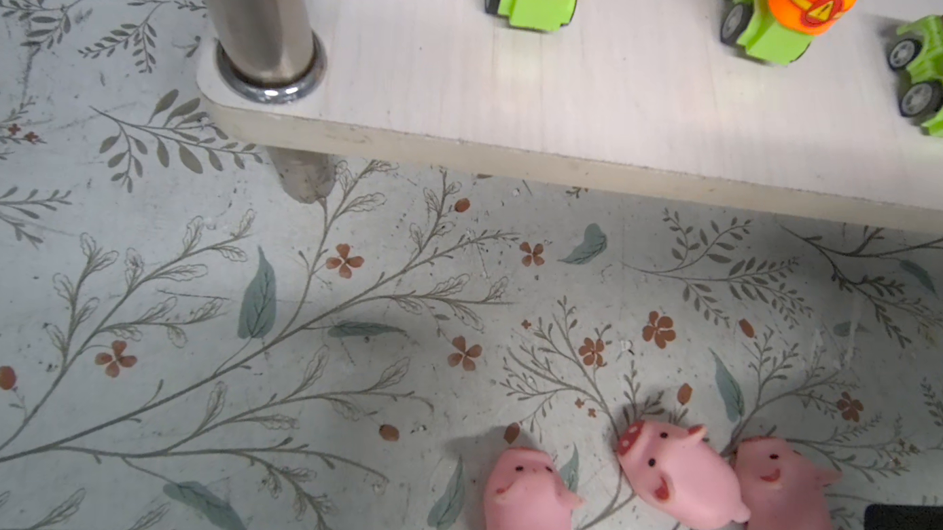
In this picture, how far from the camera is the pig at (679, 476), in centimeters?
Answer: 17.2
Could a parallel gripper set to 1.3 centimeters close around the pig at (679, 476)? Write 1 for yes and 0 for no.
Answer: 0
